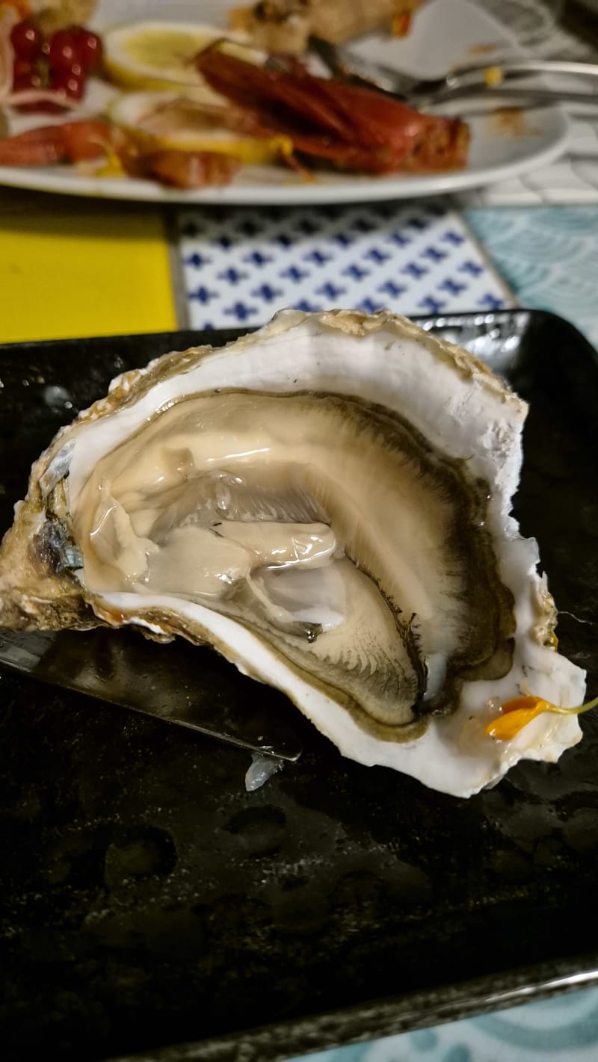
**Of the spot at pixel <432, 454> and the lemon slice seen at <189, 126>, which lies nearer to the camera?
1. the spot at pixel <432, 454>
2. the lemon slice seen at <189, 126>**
1. the spot at pixel <432, 454>

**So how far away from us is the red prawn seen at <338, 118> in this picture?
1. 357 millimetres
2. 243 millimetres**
1. 357 millimetres

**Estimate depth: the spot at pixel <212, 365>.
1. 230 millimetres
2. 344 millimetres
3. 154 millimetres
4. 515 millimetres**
1. 230 millimetres

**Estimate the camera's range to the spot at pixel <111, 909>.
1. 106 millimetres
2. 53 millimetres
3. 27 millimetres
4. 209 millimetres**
4. 209 millimetres

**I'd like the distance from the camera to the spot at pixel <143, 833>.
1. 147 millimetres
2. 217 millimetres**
2. 217 millimetres

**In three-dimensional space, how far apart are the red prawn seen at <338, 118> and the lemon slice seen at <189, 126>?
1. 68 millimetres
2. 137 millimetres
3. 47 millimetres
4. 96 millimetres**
3. 47 millimetres

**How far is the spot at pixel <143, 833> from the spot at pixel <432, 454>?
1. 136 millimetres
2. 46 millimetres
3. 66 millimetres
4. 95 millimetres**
4. 95 millimetres

